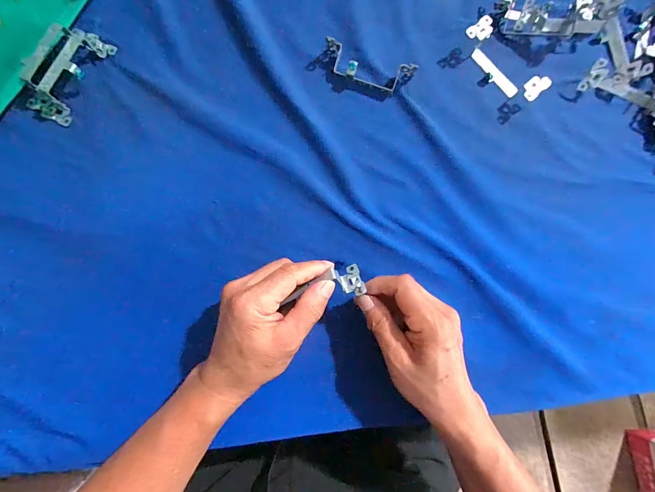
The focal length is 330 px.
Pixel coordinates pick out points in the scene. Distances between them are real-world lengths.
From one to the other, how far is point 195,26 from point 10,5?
0.166m

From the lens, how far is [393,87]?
1.225 feet

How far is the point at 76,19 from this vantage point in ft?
1.210

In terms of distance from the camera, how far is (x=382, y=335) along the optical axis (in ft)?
0.930

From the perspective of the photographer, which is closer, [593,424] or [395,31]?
[395,31]

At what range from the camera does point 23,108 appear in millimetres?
348

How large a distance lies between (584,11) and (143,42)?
50.2cm

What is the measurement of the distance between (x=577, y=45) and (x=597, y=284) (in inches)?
11.01

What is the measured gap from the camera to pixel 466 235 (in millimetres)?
350

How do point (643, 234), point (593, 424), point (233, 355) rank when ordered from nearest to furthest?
point (233, 355) < point (643, 234) < point (593, 424)

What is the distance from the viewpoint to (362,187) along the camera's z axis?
35.8cm

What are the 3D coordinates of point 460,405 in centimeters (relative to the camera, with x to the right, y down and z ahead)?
(10.8, 13.0, 26.7)

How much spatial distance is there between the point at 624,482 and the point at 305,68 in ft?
4.213

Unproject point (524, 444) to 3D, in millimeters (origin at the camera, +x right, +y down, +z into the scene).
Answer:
(513, 519, 858)

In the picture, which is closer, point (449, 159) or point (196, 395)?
point (196, 395)

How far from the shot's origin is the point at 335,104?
369 mm

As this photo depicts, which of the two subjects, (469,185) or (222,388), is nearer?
(222,388)

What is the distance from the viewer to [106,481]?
9.72 inches

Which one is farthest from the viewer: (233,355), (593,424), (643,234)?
(593,424)

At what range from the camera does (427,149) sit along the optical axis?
366mm

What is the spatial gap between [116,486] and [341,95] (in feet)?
1.342

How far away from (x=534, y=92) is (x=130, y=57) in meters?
0.446

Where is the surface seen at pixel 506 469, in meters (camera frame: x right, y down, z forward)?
(0.147, 0.183, 0.270)
